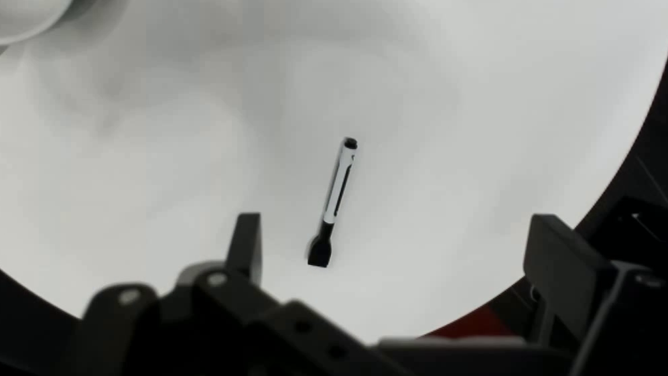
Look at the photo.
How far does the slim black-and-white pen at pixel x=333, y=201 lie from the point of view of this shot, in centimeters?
approximately 40.9 centimeters
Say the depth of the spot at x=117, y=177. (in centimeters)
approximately 39.2 centimeters
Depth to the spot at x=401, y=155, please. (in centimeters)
approximately 39.5 centimeters
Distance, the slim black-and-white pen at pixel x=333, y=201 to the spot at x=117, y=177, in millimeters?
approximately 179 millimeters
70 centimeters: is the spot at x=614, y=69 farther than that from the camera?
no
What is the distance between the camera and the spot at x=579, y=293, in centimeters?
approximately 13.5 centimeters
